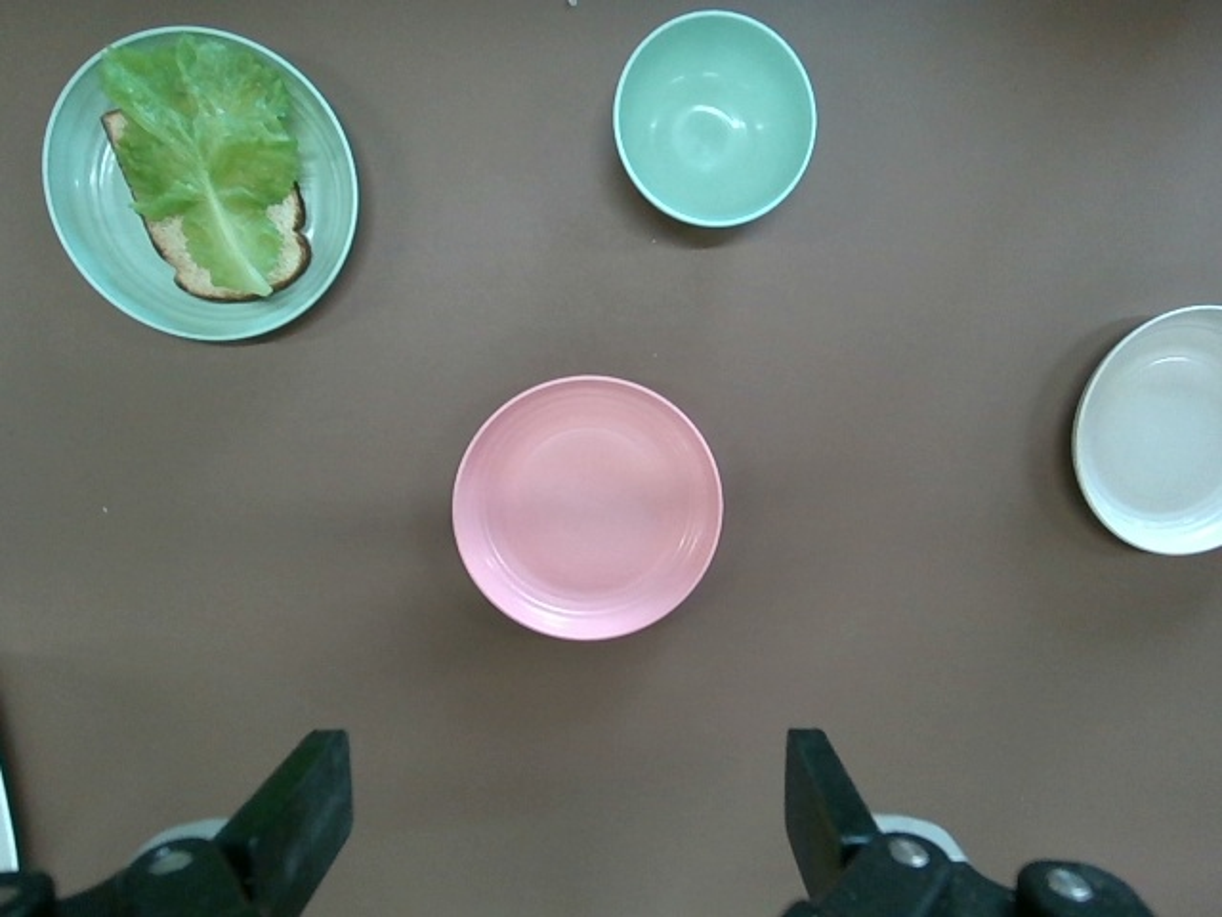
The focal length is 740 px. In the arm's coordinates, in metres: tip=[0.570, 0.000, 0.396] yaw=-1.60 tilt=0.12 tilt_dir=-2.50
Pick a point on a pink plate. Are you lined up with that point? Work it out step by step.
Pink plate: pixel (587, 488)
Spot straight below the gripper: (564, 454)
Error right in the image ≈ 0.017 m
Error up in the image ≈ -0.027 m
Image right, in the arm's axes = (cos(yaw), sin(yaw)) = (cos(-1.60), sin(-1.60)) = (-0.029, -1.000)
Image up, in the arm's axes = (-sin(yaw), cos(yaw)) = (1.000, -0.029)
Move = error right × image right + error up × image up = 0.017 × (-0.029, -1.000) + (-0.027) × (1.000, -0.029) = (-0.027, -0.016) m
New position = tip + move = (0.570, 0.000) + (-0.027, -0.016) = (0.543, -0.016) m
Length of the move = √((-0.027)² + (-0.016)²) = 0.031 m
Lined up (within 0.02 m)? 0.031 ≥ 0.02, so no
